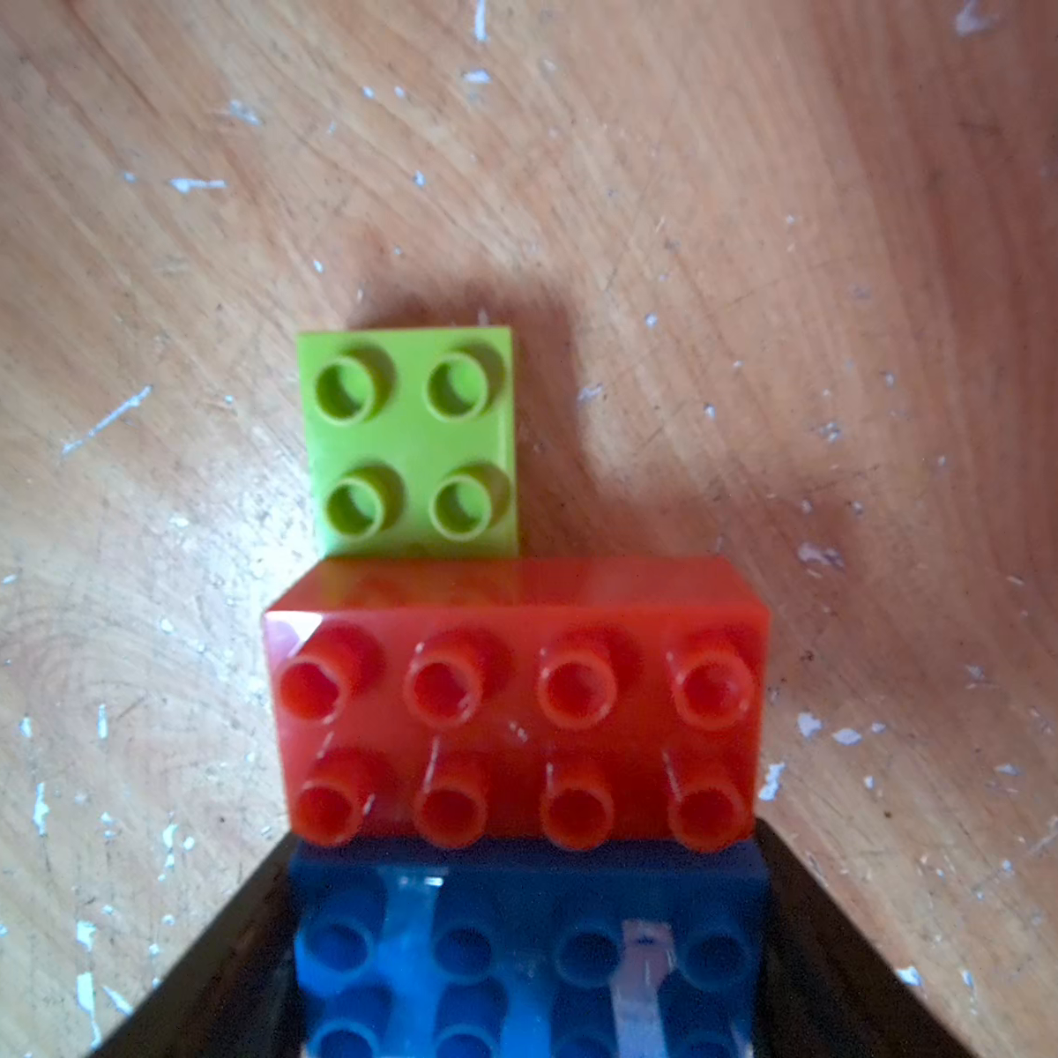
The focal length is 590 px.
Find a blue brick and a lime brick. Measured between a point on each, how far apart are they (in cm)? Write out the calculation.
Blue brick: at (427, 989), depth ~ 7.2 cm
Lime brick: at (403, 394), depth ~ 8.5 cm
Difference across the image ~ 7.0 cm
Depth difference = 8.5 - 7.2 = 1.3 cm
Distance = sqrt(difference across the image**2 + depth difference**2) = sqrt(7.0**2 + 1.3**2) = 7.1 cm
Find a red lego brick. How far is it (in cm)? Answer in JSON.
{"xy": [497, 696], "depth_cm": 7.3}
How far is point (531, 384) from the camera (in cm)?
10.5
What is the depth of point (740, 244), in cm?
9.8
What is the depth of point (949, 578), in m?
0.110
